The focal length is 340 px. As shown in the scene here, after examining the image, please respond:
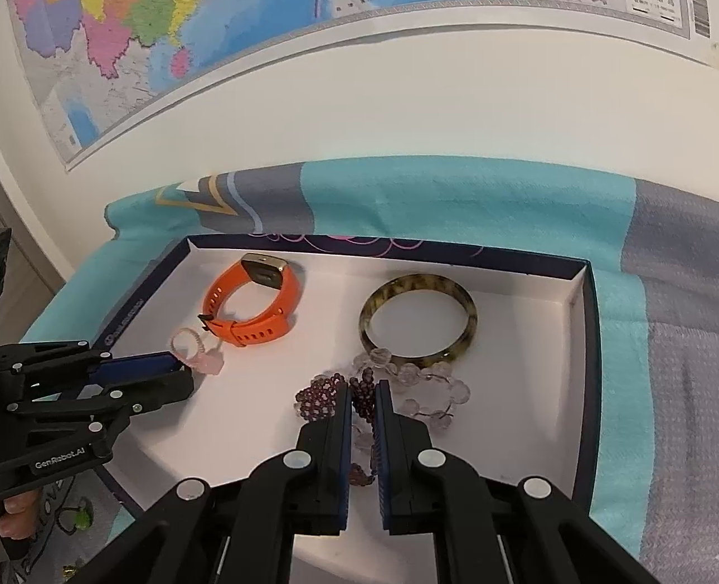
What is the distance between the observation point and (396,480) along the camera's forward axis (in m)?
0.069

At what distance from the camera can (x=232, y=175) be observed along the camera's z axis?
309 mm

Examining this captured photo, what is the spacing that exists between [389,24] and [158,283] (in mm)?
262

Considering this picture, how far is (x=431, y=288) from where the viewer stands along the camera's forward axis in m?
0.192

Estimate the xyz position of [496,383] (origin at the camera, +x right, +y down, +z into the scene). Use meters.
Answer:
(0.063, 0.042, 0.144)

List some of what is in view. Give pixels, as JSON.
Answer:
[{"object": "dark purple beaded strand", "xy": [326, 395]}]

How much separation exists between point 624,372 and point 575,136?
0.491ft

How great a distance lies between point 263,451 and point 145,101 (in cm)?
39.2

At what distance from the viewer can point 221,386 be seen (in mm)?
181

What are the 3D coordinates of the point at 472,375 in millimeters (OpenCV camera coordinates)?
(53, 38, 150)

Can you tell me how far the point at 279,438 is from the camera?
0.151m

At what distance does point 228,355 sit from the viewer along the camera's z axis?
0.196 m

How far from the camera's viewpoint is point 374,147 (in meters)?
0.248

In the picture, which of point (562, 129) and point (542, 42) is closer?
point (542, 42)

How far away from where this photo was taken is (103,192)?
0.477m

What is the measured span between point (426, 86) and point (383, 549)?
259mm

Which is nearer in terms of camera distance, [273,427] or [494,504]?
[494,504]

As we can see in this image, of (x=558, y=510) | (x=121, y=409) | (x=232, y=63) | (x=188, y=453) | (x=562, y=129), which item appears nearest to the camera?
(x=558, y=510)
